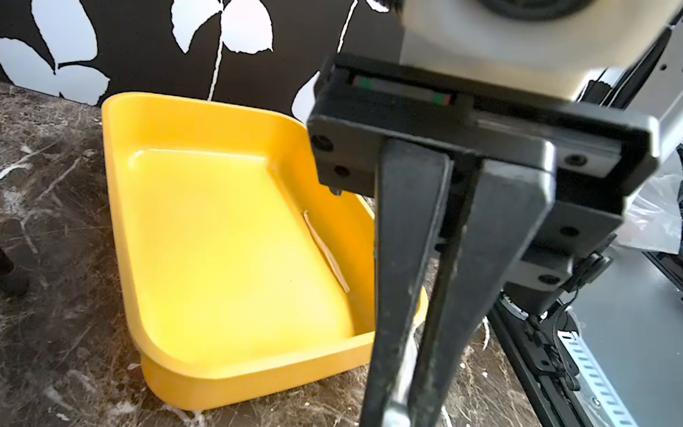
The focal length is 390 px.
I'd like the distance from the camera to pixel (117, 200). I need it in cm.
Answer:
31.8 centimeters
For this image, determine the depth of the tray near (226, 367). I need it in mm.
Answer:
242 millimeters
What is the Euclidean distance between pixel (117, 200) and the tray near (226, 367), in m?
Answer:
0.165 meters
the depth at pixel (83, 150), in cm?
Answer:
46.5 centimeters
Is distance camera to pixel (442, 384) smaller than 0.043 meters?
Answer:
no
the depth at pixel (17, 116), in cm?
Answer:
47.3 centimeters
